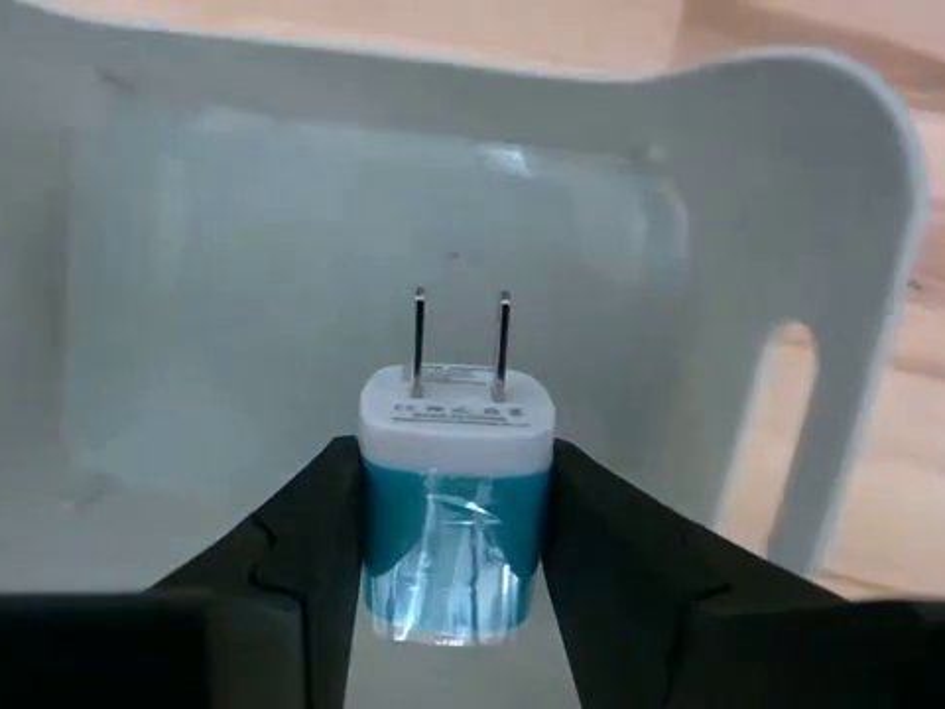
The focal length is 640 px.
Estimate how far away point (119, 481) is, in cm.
20.7
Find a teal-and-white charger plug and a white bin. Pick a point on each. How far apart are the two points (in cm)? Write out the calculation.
Teal-and-white charger plug: pixel (457, 420), depth ≈ 9.4 cm
White bin: pixel (199, 195), depth ≈ 18.6 cm
Offset across the image ≈ 8.7 cm
Depth offset = 18.6 − 9.4 = 9.2 cm
Straight-line distance = √(offset across the image² + depth offset²) = √(8.7² + 9.2²) = 12.7 cm
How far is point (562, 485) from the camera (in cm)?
8.9
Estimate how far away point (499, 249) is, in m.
0.176
